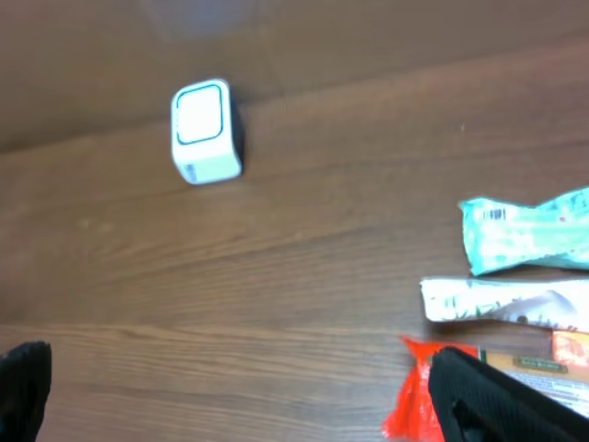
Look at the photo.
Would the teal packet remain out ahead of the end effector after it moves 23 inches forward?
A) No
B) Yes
A) No
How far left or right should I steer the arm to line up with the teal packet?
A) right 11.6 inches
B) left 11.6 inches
A) right 11.6 inches
